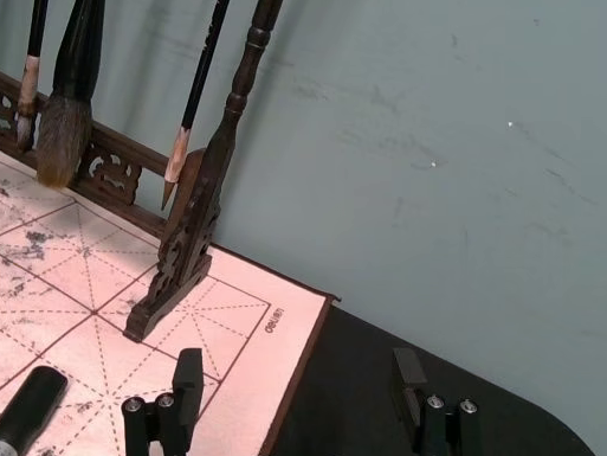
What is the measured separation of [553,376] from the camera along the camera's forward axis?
41.7 cm

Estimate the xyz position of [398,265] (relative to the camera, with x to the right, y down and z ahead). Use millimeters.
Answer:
(82, 33, 413)

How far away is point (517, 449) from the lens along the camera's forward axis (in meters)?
0.347

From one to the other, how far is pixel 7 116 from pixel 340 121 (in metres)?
0.256

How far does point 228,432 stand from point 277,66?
0.892 ft

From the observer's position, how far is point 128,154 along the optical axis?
0.310m

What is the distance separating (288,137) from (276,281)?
126 mm

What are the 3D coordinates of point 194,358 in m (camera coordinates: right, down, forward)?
(-0.036, 0.043, 0.154)

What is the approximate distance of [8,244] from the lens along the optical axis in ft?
1.073

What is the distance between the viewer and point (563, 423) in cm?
39.2

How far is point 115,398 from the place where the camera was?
261 mm

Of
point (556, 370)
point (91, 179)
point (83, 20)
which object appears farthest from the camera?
point (556, 370)

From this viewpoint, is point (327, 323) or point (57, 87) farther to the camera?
point (327, 323)

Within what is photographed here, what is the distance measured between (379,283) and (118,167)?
0.792 ft

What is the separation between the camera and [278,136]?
0.396 metres

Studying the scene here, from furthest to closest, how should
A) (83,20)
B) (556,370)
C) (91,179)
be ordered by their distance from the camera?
(556,370)
(91,179)
(83,20)

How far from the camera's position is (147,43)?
392 mm

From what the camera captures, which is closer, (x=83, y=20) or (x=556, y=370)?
(x=83, y=20)

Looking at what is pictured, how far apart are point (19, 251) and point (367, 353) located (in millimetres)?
274

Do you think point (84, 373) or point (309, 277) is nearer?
point (84, 373)

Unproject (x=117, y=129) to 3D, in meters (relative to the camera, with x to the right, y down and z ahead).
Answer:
(-0.175, -0.093, 0.427)

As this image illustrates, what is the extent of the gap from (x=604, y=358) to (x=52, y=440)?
41.3 centimetres

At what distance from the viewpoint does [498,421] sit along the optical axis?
368mm
